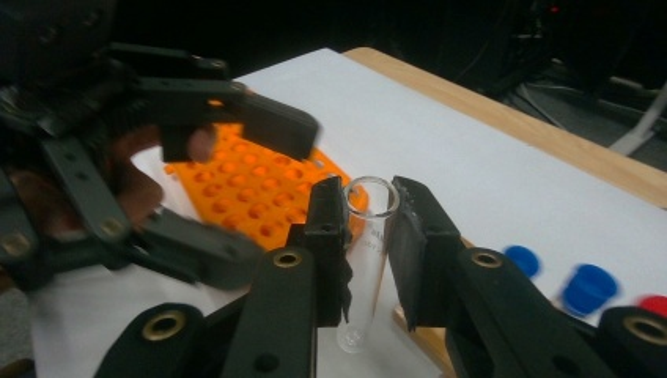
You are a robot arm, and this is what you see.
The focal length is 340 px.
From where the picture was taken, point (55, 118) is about 0.127 m away.
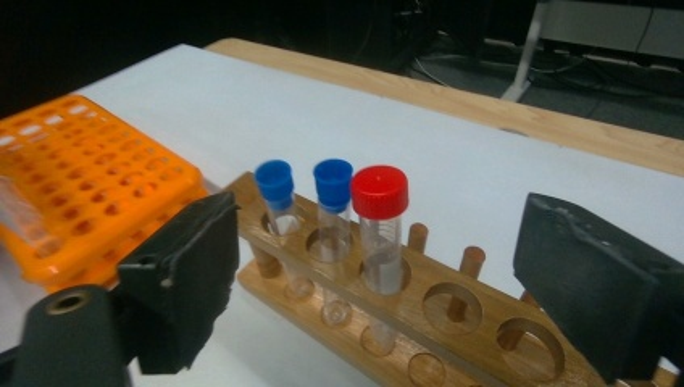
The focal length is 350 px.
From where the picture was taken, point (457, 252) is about 0.260 m away.
